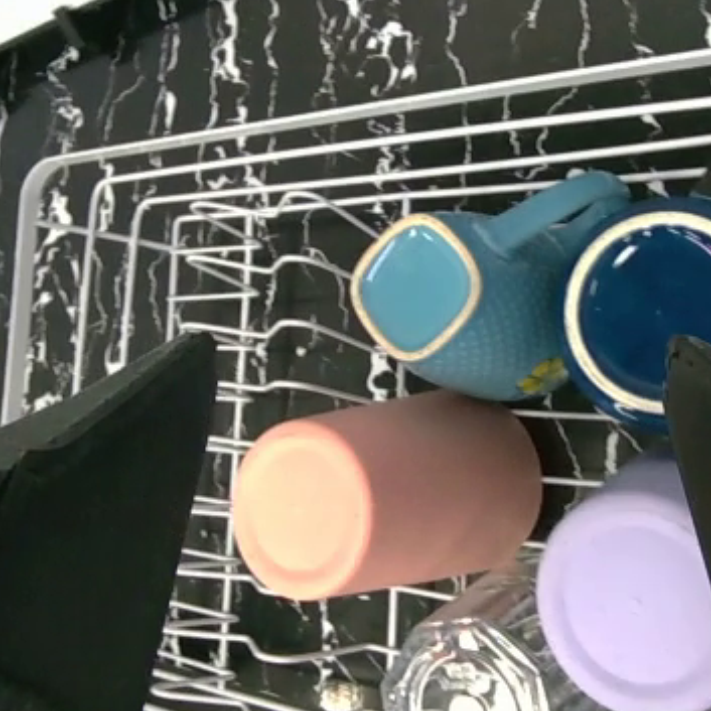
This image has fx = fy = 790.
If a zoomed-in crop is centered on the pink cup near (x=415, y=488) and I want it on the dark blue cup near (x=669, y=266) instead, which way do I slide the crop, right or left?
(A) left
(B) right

B

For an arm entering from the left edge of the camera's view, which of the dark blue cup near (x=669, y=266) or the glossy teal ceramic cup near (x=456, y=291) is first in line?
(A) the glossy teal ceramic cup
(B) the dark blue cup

A

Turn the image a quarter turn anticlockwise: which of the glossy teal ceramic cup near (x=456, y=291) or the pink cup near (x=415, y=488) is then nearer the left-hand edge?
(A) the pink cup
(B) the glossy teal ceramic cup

B

